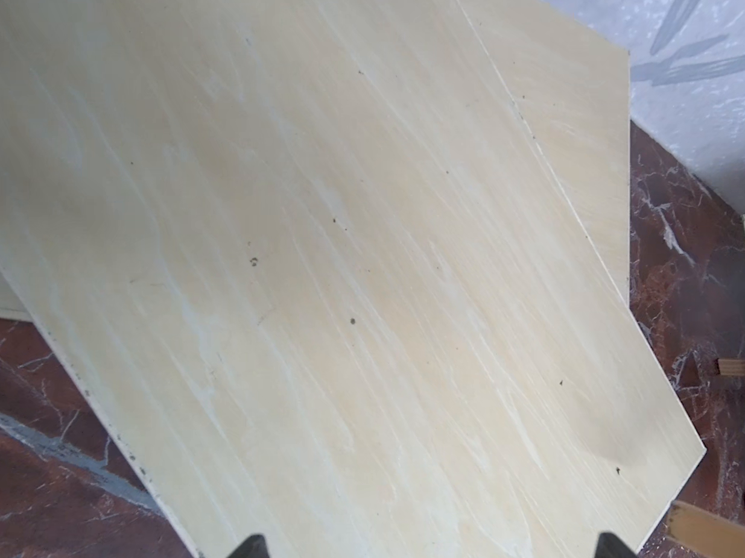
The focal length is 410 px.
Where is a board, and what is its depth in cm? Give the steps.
Location: (259, 194)
Opposite edges: (90, 400), (519, 109)
Span in pixels = √((519 - 90)² + (400 - 109)²) = 518 px
Real span ≈ 30.1 cm
Depth = focal length × real span / span in pixels = 410 × 30.1 / 518 = 23.8 cm
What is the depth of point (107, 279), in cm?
19.1
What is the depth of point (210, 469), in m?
0.18
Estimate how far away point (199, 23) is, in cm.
22.5
